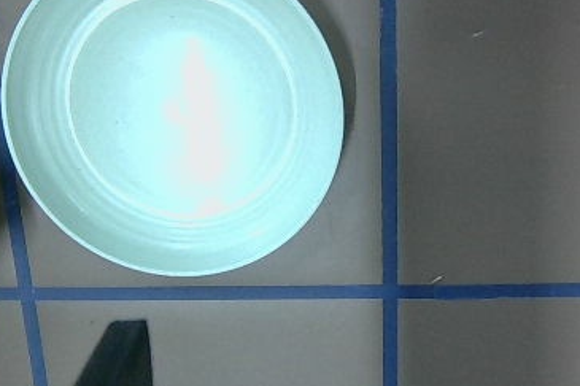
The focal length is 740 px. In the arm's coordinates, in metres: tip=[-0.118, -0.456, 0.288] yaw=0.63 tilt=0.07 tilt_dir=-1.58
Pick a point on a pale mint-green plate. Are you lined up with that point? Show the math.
Pale mint-green plate: at (170, 100)
Spot straight below the gripper: (369, 90)
Offset right in the image ≈ -0.117 m
Offset up in the image ≈ -0.004 m
Image right, in the arm's axes = (cos(yaw), sin(yaw)) = (cos(0.63), sin(0.63)) = (0.808, 0.589)
Image up, in the arm's axes = (-sin(yaw), cos(yaw)) = (-0.589, 0.808)
Move = offset right · image right + offset up · image up = -0.117 · (0.808, 0.589) + (-0.004) · (-0.589, 0.808) = (-0.092, -0.072) m
Target = tip + move = (-0.118, -0.456) + (-0.092, -0.072) = (-0.210, -0.528) m
Length of the move = √((-0.092)² + (-0.072)²) = 0.117 m
Lined up (within 0.02 m)? 0.117 ≥ 0.02, so no
